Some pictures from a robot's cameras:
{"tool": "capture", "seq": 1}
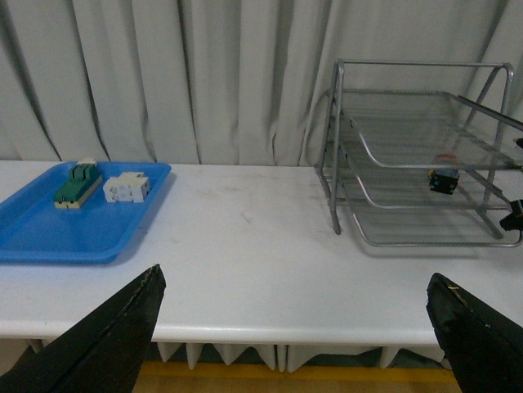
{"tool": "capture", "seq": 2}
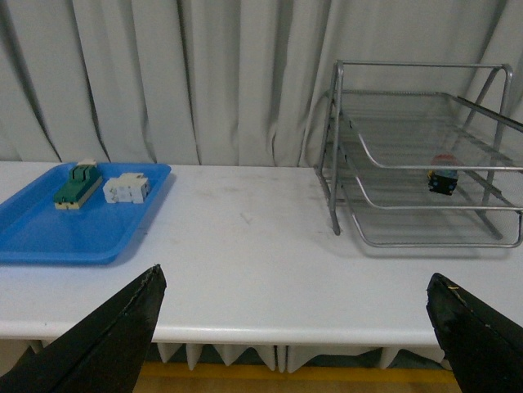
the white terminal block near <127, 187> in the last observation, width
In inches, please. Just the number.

3.3

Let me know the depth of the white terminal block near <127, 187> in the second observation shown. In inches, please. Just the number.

24.3

